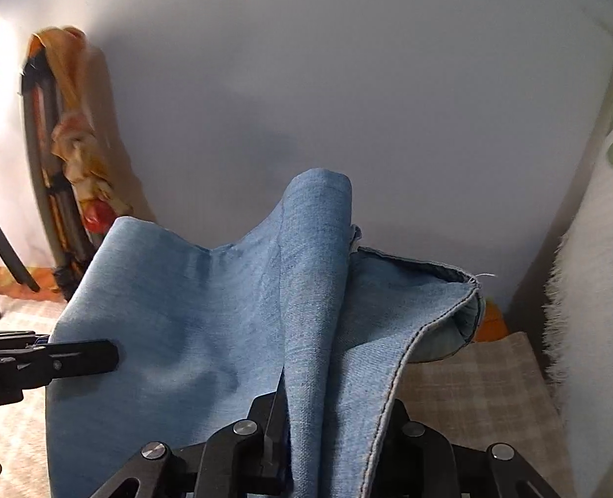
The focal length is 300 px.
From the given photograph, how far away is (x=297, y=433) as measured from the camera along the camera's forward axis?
6.7 cm

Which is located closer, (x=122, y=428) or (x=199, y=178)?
(x=122, y=428)

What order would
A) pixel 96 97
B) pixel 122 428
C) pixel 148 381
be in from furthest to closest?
pixel 96 97
pixel 148 381
pixel 122 428

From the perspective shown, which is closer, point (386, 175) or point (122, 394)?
point (122, 394)

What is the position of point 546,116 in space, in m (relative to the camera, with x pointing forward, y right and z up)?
(0.187, 0.207, 0.128)

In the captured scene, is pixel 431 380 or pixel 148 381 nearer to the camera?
pixel 148 381

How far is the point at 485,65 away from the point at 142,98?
11.10 inches

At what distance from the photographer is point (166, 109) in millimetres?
221

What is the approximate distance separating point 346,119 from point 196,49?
0.442 ft

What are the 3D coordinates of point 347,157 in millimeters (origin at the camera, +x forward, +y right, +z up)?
(242, 33, 76)

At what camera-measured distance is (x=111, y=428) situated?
0.348 ft

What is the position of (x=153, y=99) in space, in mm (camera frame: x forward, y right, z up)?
(215, -131, 133)

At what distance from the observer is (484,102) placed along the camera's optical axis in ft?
0.64

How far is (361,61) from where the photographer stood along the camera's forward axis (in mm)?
194

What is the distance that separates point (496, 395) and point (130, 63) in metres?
0.43

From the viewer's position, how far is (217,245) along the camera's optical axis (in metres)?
0.30

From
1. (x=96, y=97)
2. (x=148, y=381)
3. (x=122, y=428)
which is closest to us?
(x=122, y=428)

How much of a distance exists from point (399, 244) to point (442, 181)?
7.5cm

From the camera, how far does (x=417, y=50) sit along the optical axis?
0.18 meters

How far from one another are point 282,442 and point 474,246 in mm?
280

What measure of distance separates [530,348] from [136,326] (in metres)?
0.34

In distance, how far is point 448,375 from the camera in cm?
22.6

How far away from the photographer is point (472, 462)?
53 mm
